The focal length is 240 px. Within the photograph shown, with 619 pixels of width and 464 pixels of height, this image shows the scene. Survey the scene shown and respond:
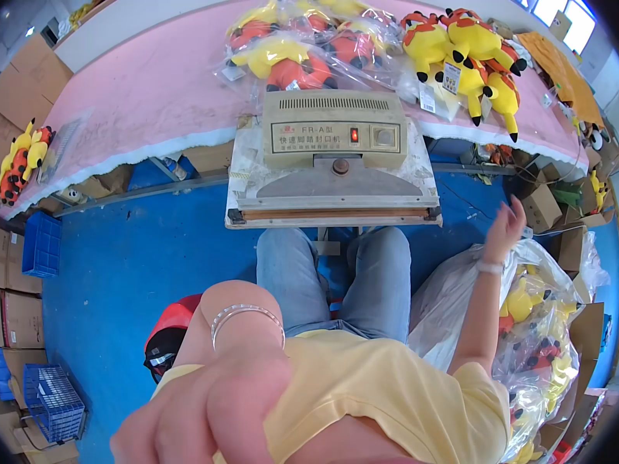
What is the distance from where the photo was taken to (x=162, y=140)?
1.888 ft

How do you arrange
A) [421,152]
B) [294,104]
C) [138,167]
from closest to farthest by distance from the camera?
[294,104] < [421,152] < [138,167]

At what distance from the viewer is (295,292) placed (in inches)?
22.61

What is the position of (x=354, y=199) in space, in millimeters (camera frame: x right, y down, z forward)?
(82, -59, 426)

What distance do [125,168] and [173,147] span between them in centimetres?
92.7

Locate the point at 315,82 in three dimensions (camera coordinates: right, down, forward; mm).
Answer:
(17, -345, 472)

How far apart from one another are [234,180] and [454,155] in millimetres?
1384

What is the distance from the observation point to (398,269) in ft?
1.94

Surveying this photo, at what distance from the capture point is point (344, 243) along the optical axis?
112.0 cm

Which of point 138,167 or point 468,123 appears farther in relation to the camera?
point 138,167

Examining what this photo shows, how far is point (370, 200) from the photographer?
16.74 inches

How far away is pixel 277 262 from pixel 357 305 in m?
0.23

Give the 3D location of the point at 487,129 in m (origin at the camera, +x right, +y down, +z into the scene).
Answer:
(0.573, -0.321, 0.546)

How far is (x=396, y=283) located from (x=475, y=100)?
2.043ft

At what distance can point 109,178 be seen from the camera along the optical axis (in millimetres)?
1004

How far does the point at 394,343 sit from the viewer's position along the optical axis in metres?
0.29

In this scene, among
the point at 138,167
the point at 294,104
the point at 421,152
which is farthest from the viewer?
the point at 138,167

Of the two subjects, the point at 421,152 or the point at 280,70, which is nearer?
the point at 280,70

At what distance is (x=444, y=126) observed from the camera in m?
0.59

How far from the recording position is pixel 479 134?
1.896 ft

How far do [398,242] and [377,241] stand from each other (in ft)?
0.21

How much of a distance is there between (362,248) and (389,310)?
0.726 feet
